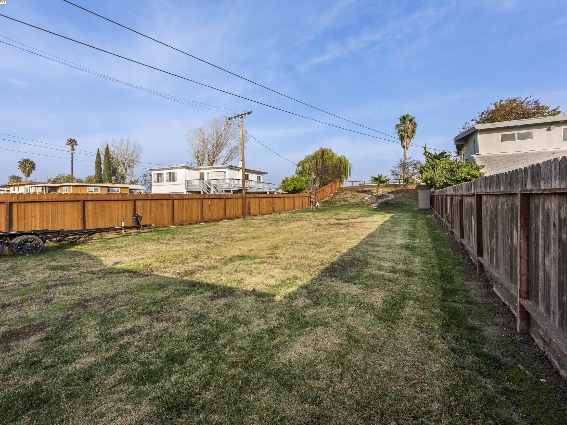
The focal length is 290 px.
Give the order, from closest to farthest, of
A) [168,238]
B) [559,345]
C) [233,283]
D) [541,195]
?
1. [559,345]
2. [541,195]
3. [233,283]
4. [168,238]

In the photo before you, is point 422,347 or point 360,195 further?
point 360,195

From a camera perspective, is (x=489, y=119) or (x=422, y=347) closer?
(x=422, y=347)

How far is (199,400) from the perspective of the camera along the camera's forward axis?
2377 mm

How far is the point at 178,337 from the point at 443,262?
237 inches

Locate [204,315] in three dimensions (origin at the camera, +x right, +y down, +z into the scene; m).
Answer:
(-1.08, 1.42, 4.00)

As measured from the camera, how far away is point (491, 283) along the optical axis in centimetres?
479

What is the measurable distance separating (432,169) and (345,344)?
21949 mm

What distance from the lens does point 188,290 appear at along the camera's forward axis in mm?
5075

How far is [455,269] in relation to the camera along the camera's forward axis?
605 cm

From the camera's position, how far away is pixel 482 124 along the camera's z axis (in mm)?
19984

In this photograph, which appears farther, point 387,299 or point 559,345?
point 387,299

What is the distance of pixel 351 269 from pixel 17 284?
254 inches

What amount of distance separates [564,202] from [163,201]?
15.5 m

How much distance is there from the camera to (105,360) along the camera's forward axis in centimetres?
298

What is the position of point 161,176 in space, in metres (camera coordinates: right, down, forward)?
(-16.09, -4.80, 38.68)

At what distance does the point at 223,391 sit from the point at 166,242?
882cm

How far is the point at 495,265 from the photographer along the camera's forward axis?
4443 millimetres

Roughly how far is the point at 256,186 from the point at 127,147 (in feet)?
82.2

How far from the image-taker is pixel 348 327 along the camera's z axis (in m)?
3.53

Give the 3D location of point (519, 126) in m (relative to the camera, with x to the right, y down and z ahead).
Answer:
(16.43, -5.98, 19.35)

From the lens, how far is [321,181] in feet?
157

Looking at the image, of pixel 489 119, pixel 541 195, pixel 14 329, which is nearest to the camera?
pixel 541 195
